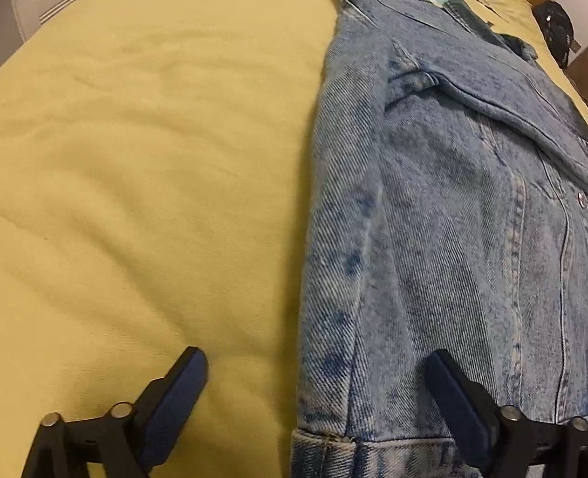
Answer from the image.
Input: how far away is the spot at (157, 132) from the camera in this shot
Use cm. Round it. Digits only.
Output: 13
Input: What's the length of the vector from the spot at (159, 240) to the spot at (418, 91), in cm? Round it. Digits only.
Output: 17
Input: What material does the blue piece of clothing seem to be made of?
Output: Denim fabric
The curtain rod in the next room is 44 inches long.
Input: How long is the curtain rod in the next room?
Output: 44 inches
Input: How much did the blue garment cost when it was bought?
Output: The photo can't tell me what it cost.
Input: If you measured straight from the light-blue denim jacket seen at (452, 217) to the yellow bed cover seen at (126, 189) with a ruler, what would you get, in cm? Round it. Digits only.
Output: 16
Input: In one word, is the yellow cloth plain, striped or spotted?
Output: Plain
